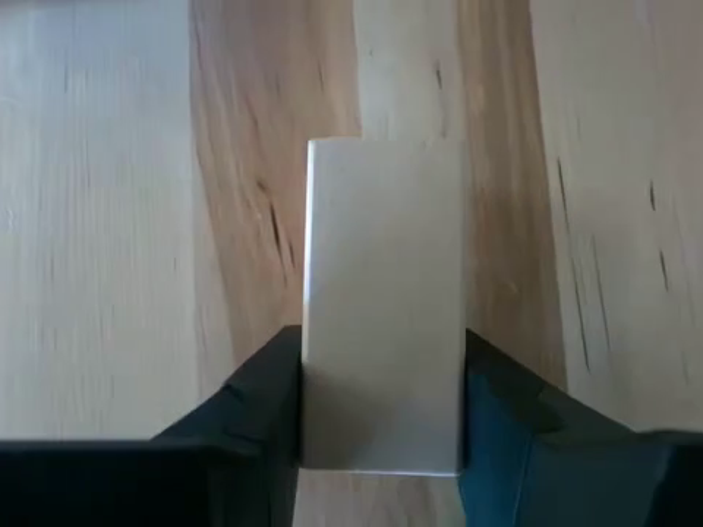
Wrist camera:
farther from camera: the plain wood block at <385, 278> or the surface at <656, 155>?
the surface at <656, 155>
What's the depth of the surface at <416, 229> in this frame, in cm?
8.7cm
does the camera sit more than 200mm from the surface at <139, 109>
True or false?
false
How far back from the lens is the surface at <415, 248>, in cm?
8.7cm
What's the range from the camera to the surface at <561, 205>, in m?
0.117m
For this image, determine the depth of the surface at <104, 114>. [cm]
12.2cm
